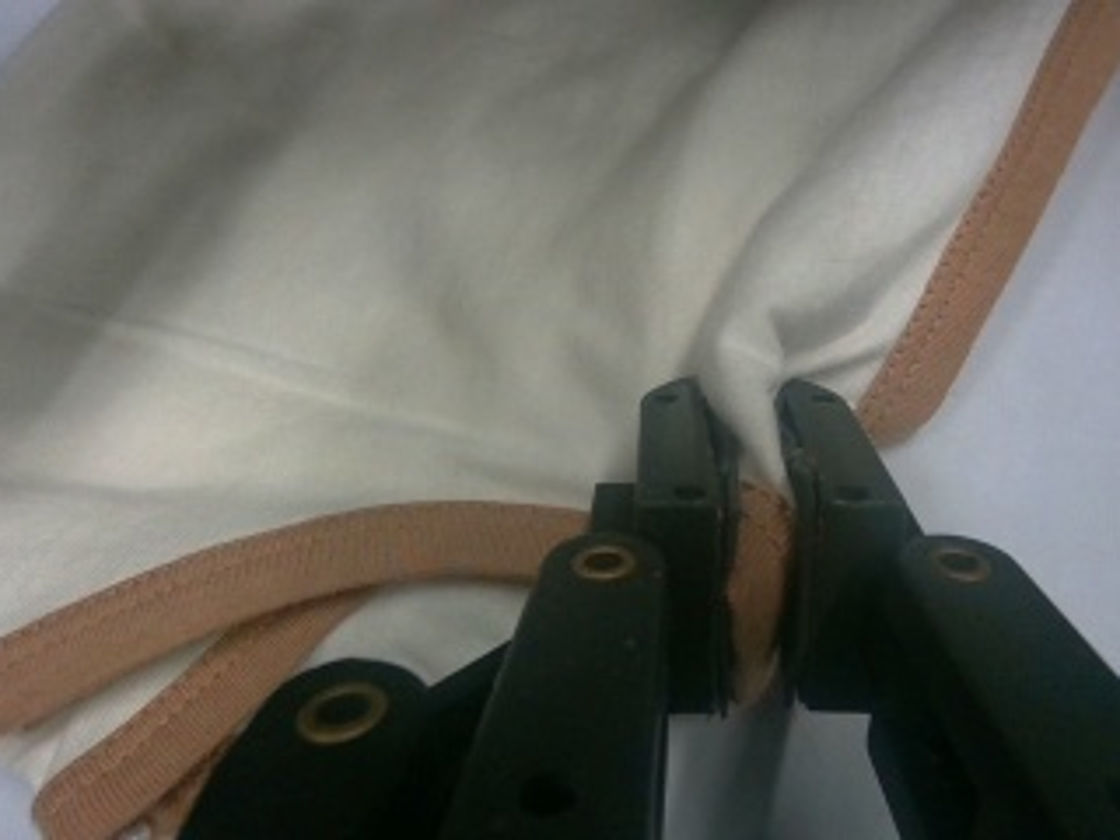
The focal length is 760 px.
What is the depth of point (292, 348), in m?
0.120
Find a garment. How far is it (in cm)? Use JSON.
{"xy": [337, 236], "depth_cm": 13.2}
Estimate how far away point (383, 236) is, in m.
0.131
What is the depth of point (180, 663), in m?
0.094
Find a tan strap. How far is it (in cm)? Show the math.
Pixel: (1013, 176)
Edge pixels: (973, 196), (1035, 230)
Size in pixels = sqrt((1035 - 973)^2 + (230 - 196)^2) = 71 px
Real size: about 1.1 cm
Depth = focal length * real size / size in pixels = 760 * 1.1 / 71 = 11.8 cm
